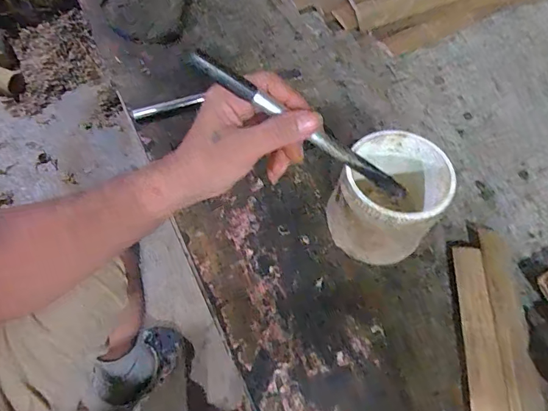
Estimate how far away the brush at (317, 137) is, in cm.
32.3
